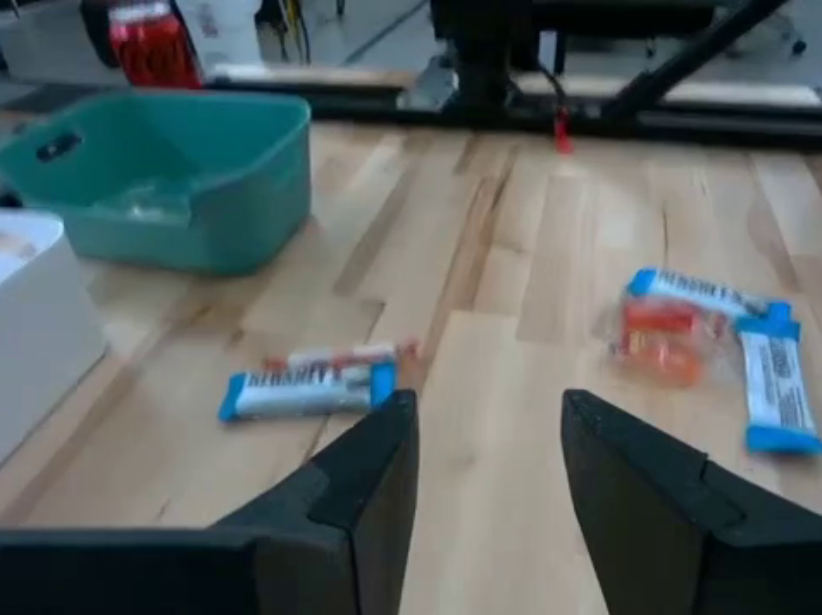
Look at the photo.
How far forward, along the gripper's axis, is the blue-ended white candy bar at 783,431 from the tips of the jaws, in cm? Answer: 13.7 cm.
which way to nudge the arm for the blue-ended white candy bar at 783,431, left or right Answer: Right.
